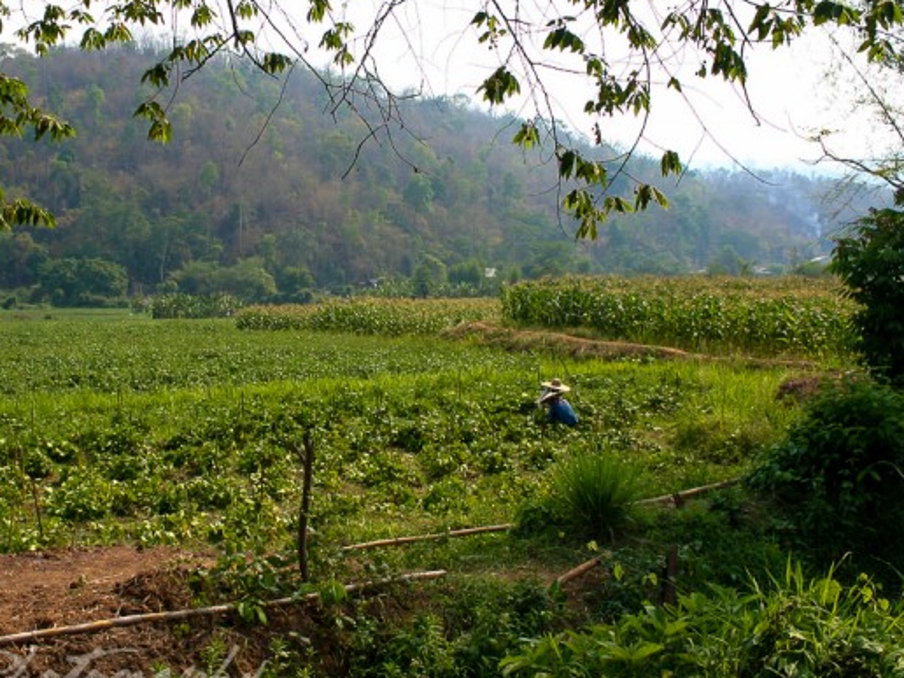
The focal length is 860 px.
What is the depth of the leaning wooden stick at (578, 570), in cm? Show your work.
Edges: (554, 584), (609, 553)
Physical size ≈ 36.4 cm
Size in the image = sqrt((609 - 554)^2 + (584 - 553)^2) = 63 px
Distance from the camera = focal length * physical size / size in the image = 860 * 36.4 / 63 = 496.9 cm
